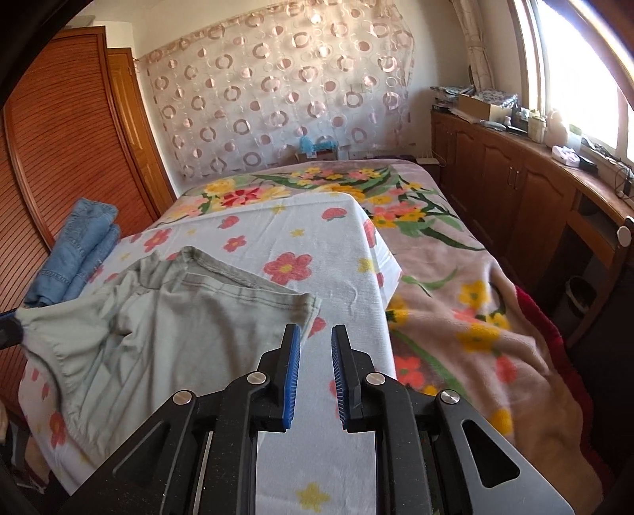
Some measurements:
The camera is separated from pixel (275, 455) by 5.3 inches.
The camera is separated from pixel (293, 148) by 70.0 inches.
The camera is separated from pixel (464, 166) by 49.6 inches.
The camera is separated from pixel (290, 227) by 13.3 inches.
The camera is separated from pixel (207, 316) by 9.2 inches.
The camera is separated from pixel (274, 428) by 2.6 inches.
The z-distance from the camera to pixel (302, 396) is 6.6 inches.
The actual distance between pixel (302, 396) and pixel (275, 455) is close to 2.0 inches.
